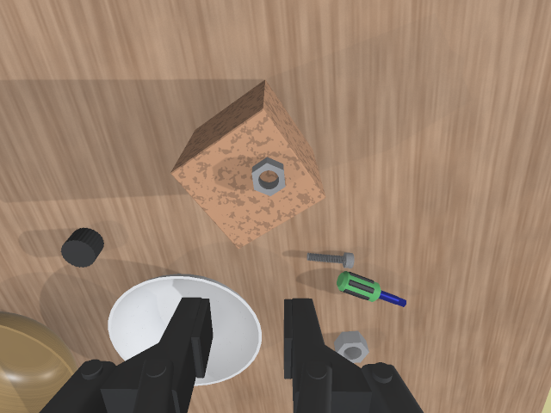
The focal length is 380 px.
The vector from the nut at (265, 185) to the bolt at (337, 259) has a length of 163 millimeters.
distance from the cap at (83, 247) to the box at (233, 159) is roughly 200 millimeters
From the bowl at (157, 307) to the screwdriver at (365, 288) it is 219 millimeters.
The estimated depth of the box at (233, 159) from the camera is 236 millimeters.
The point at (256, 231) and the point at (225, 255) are 131 millimeters apart.
